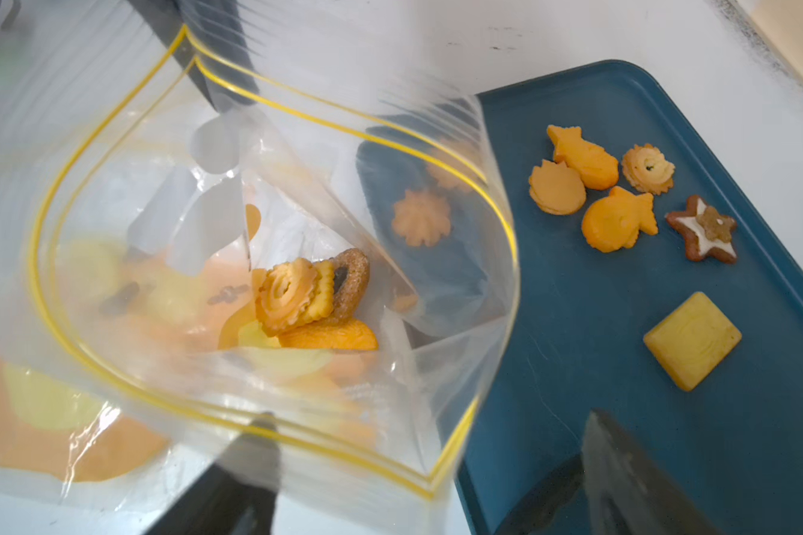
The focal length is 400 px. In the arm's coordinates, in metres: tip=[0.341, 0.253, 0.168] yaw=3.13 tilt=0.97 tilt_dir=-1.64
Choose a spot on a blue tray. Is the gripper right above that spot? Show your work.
Blue tray: pixel (775, 448)
Spot straight below the gripper: (403, 442)
Offset right in the image ≈ 0.219 m
Offset up in the image ≈ -0.001 m
Image right, in the arm's axes = (cos(yaw), sin(yaw)) = (cos(3.13), sin(3.13)) = (-1.000, 0.012)
Image up, in the arm's axes = (-sin(yaw), cos(yaw)) = (-0.012, -1.000)
Move = offset right × image right + offset up × image up = 0.219 × (-1.000, 0.012) + (-0.001) × (-0.012, -1.000) = (-0.219, 0.004) m
New position = tip + move = (0.341, 0.253) + (-0.219, 0.004) = (0.122, 0.257) m
Distance to move = √((-0.219)² + 0.004²) = 0.219 m
Lined up (within 0.02 m)? 0.219 ≥ 0.02, so no
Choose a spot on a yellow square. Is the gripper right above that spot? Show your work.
Yellow square: pixel (691, 340)
Spot straight below the gripper: (403, 442)
Offset right in the image ≈ 0.175 m
Offset up in the image ≈ 0.054 m
Image right, in the arm's axes = (cos(yaw), sin(yaw)) = (cos(3.13), sin(3.13)) = (-1.000, 0.012)
Image up, in the arm's axes = (-sin(yaw), cos(yaw)) = (-0.012, -1.000)
Move = offset right × image right + offset up × image up = 0.175 × (-1.000, 0.012) + 0.054 × (-0.012, -1.000) = (-0.176, -0.052) m
New position = tip + move = (0.341, 0.253) + (-0.176, -0.052) = (0.165, 0.201) m
Distance to move = √((-0.176)² + (-0.052)²) = 0.184 m
Lined up (within 0.02 m)? 0.184 ≥ 0.02, so no
